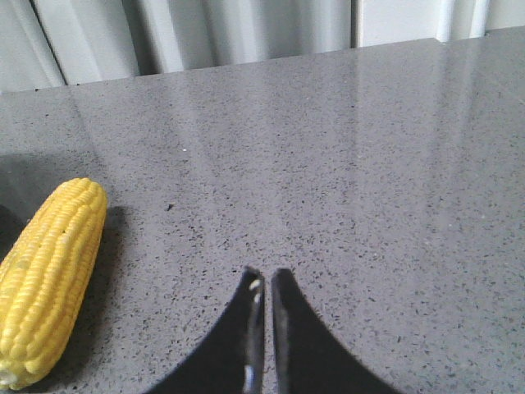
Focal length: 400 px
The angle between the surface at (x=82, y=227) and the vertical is 30 degrees.
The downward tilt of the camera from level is 36 degrees.
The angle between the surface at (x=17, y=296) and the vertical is 81 degrees.
